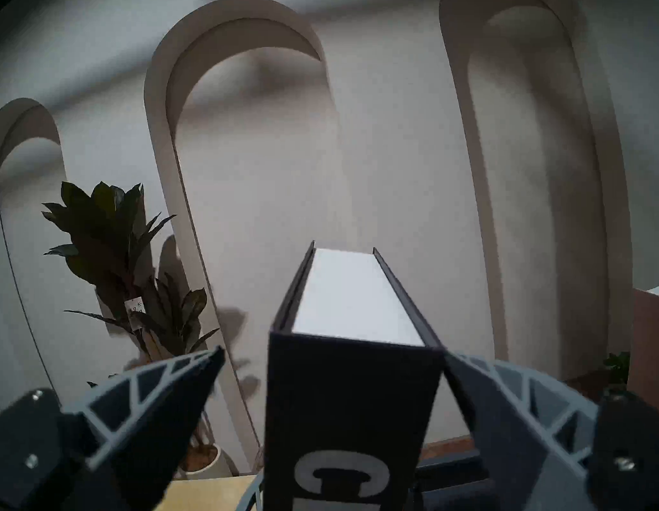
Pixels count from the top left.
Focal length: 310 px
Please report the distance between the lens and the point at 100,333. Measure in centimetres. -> 159.5 centimetres
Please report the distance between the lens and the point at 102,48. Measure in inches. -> 47.9 inches
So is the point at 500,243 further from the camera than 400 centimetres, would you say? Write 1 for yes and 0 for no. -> 0
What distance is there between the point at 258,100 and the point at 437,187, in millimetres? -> 904 millimetres
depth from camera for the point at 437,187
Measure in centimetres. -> 126.8 centimetres
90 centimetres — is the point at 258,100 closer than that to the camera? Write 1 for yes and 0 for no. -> 0
